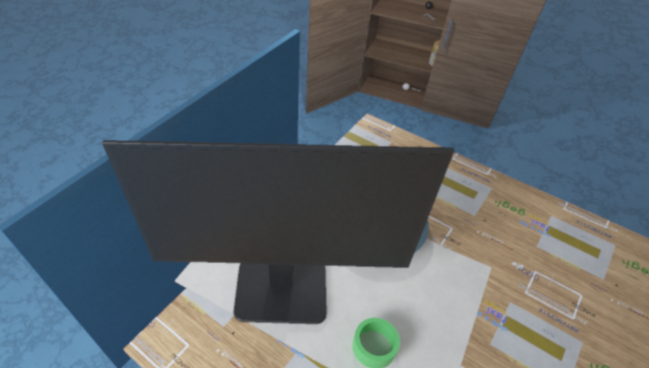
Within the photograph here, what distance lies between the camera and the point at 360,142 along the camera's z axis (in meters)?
1.433

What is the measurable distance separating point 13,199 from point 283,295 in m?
1.713

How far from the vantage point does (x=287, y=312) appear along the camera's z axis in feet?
3.268

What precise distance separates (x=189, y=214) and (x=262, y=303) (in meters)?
0.317

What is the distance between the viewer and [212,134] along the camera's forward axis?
4.406ft

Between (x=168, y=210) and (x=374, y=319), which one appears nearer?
(x=168, y=210)

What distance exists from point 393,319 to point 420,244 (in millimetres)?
219

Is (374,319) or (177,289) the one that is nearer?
(374,319)

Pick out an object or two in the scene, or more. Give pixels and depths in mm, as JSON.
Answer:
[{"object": "monitor", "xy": [280, 212], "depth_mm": 815}]

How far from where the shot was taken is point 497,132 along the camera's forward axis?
8.281 ft

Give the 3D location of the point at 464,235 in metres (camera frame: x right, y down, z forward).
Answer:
(0.377, 0.140, 1.199)

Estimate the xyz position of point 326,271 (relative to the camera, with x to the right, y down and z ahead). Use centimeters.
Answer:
(0.5, 22.2, 109.1)

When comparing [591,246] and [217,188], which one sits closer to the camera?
[217,188]

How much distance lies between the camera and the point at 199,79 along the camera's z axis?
8.957 ft

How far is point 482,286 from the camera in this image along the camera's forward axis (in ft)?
3.586

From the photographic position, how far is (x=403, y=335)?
990mm

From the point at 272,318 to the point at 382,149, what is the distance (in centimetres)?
50.7

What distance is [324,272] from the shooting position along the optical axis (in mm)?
1077
